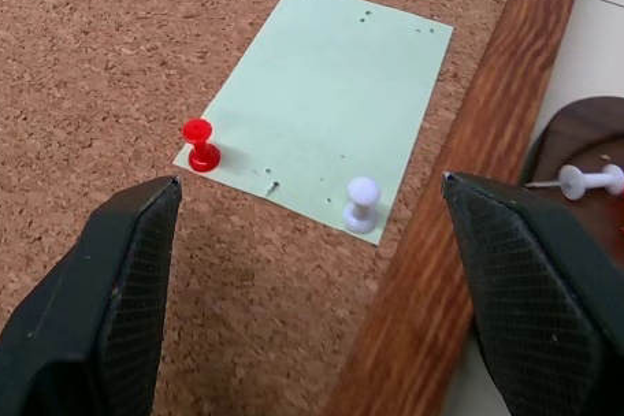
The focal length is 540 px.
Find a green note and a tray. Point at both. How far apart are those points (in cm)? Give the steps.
Green note: pixel (337, 100), depth ≈ 13.8 cm
Tray: pixel (606, 137), depth ≈ 13.3 cm
Difference across the image ≈ 6.7 cm
Depth difference = 13.8 - 13.3 = 0.5 cm
Total distance = √(difference across the image² + depth difference²) = √(6.7² + 0.5²) = 6.7 cm
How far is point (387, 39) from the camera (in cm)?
15.2
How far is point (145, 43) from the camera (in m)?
0.15
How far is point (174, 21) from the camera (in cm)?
15.4
